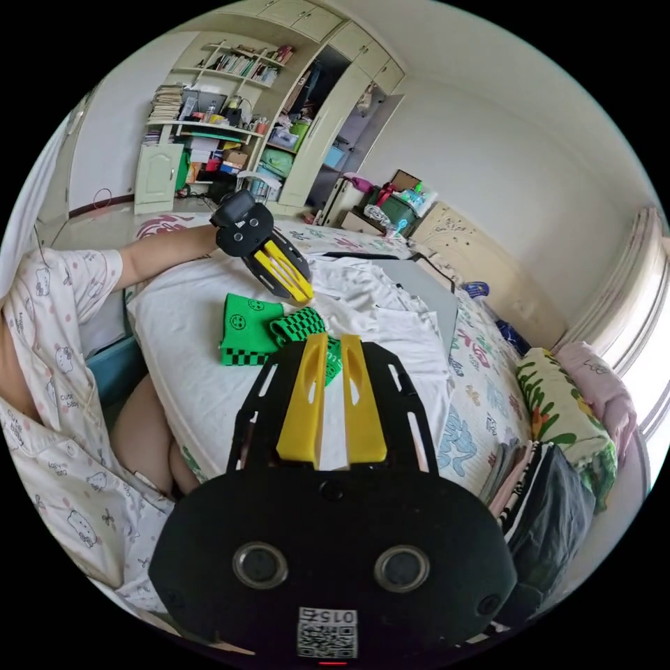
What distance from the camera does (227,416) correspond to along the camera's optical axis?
10.25 inches

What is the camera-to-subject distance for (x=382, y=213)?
2.409 meters

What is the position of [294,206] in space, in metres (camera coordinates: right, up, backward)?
(-0.729, 2.458, -3.086)

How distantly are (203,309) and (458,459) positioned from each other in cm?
72.3

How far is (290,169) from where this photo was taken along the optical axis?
2.428 metres

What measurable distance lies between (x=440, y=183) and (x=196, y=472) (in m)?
3.837

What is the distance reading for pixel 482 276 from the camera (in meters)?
2.307

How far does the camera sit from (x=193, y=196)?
2.113 meters

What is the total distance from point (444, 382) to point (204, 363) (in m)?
0.647

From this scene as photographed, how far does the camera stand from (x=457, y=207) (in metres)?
2.238

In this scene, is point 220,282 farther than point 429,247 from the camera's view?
No

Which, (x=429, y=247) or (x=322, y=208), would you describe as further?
(x=322, y=208)

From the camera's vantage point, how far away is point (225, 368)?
1.011 ft

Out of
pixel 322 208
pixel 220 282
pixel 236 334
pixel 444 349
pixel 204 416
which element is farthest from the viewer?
pixel 322 208

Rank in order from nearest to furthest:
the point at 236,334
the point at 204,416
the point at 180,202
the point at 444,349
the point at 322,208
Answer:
the point at 204,416, the point at 236,334, the point at 444,349, the point at 180,202, the point at 322,208

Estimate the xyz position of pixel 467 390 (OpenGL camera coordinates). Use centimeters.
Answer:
(50.7, -19.1, -63.6)

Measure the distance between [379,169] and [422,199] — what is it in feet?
3.412

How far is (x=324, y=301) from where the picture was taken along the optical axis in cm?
50.2

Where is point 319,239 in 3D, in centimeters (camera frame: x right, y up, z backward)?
(-8.3, 54.7, -98.8)

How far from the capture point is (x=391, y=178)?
8.527 feet

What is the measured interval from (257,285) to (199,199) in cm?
328.1

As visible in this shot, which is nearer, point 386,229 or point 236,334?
point 236,334

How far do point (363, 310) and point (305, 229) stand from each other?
2.390ft
